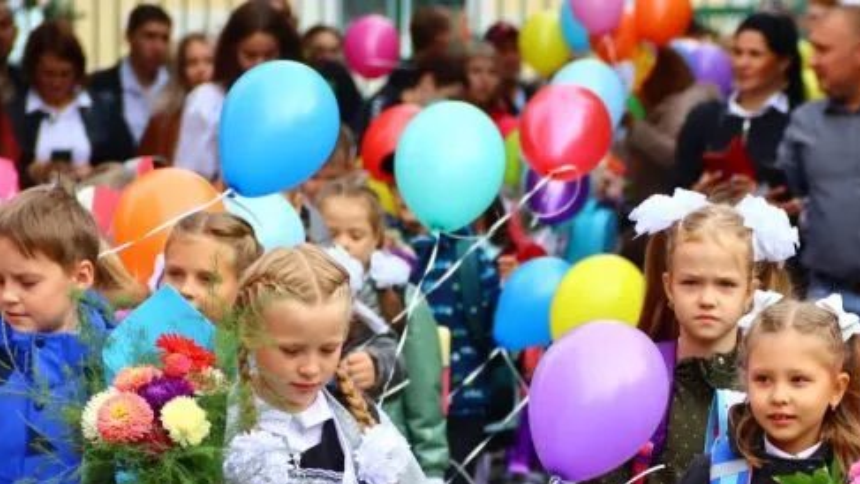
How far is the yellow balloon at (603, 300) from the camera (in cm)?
1625.0
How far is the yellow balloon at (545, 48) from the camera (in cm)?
3117.2
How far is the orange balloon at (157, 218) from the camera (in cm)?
1569.5
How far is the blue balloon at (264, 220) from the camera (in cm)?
1665.6
